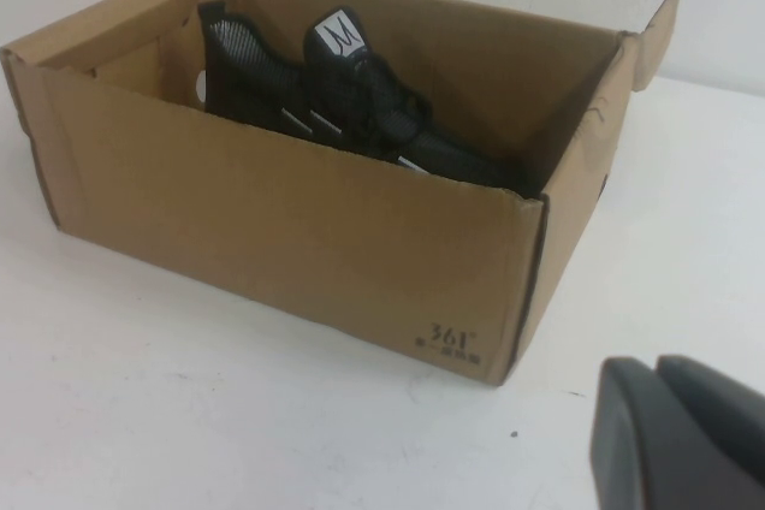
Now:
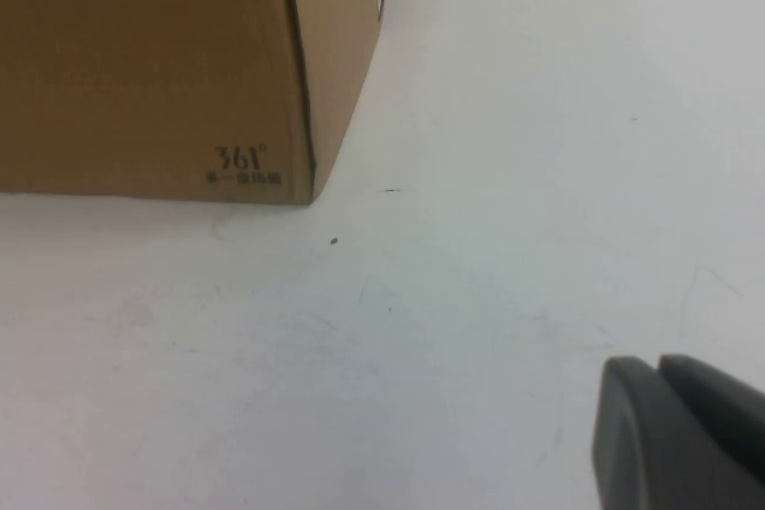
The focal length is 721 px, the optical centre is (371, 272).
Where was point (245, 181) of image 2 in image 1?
[448, 353]
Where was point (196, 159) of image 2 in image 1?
[412, 326]
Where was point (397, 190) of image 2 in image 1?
[581, 395]
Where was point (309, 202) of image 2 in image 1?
[498, 385]
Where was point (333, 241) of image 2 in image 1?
[514, 434]
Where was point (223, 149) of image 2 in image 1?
[437, 326]
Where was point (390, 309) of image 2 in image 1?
out of view
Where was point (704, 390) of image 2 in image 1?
on the gripper
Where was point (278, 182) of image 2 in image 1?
[476, 362]
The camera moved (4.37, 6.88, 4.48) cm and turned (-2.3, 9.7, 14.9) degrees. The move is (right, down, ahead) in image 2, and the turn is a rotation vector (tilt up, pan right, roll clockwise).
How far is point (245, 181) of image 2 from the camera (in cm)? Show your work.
Same point in image 1: (448, 353)
Lens distortion: small
With the camera's turn undone = (448, 353) rotated by (2.3, -9.7, -14.9) degrees = (341, 317)
Disparity in y = 317 − 181 = 136 px
Pixels from centre = 317 − 272 = 45 px
Depth = (focal length × move down − pixels from centre × move ahead) / disparity = (721 × 6.88 − 45 × 4.48) / 136 = (4960.48 − 201.6) / 136 = 4758.88 / 136 = 35.0 cm
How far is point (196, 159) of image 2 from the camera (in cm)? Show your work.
Same point in image 1: (412, 326)
Lens distortion: small
With the camera's turn undone = (412, 326) rotated by (2.3, -9.7, -14.9) degrees = (300, 301)
Disparity in y = 301 − 159 = 142 px
Pixels from centre = 301 − 272 = 29 px
Depth = (focal length × move down − pixels from centre × move ahead) / disparity = (721 × 6.88 − 29 × 4.48) / 142 = (4960.48 − 129.92) / 142 = 4830.56 / 142 = 34.0 cm
